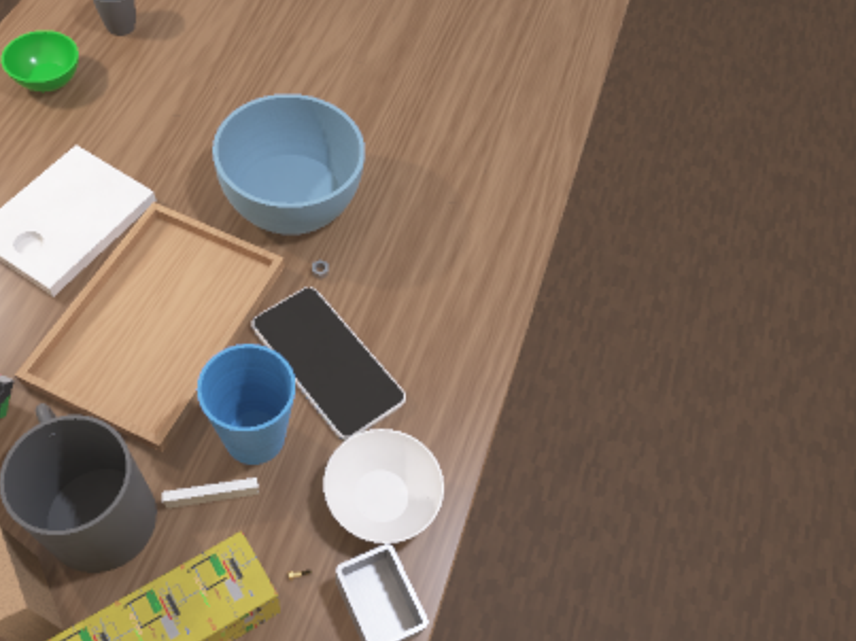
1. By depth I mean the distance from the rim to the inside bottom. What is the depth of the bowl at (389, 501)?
2.9 cm
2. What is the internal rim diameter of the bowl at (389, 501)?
9.6 cm
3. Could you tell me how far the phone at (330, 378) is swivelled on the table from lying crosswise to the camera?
50 deg
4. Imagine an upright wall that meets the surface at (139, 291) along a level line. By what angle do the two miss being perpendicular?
0 deg
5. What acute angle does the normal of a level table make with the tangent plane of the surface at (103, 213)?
90 deg
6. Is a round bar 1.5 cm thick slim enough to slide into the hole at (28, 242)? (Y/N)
Y
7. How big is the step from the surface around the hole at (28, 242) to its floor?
0.9 cm
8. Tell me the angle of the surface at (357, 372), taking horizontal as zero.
0 deg
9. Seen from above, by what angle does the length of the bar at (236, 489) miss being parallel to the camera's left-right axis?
13 deg
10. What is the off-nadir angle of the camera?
33 deg
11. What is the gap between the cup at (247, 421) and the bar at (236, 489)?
1.7 cm
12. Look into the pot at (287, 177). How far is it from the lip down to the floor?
6.3 cm
